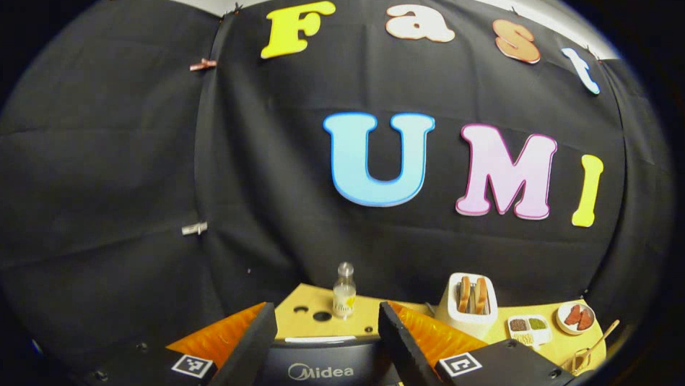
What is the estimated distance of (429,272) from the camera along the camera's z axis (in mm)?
646

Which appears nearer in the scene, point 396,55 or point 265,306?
point 265,306

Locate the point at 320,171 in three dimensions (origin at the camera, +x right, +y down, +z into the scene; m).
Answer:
(-0.069, -0.076, 0.712)

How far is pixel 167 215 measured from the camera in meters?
0.612

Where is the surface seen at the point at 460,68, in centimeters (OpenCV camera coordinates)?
(37.9, -45.3, 56.0)

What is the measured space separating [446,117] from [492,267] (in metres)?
0.542

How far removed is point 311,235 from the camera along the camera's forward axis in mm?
721

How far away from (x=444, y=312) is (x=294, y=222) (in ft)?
1.740

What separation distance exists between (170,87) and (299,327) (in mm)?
984

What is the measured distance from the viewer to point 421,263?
650 millimetres

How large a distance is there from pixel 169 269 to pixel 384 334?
0.812 m

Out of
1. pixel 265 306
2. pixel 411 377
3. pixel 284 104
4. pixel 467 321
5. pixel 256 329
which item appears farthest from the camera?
pixel 284 104

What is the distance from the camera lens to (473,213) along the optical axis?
604 millimetres

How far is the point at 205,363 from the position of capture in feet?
0.173

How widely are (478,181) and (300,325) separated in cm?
68.9

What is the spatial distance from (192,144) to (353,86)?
60.8cm

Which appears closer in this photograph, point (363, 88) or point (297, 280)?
point (363, 88)

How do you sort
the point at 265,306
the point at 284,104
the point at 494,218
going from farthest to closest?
the point at 284,104, the point at 494,218, the point at 265,306

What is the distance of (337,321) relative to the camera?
558 mm

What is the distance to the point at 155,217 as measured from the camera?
1.867 feet

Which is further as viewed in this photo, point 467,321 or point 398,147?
point 398,147

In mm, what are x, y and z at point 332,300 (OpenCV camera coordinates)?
(-28, 385, 661)

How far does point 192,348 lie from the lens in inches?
2.66
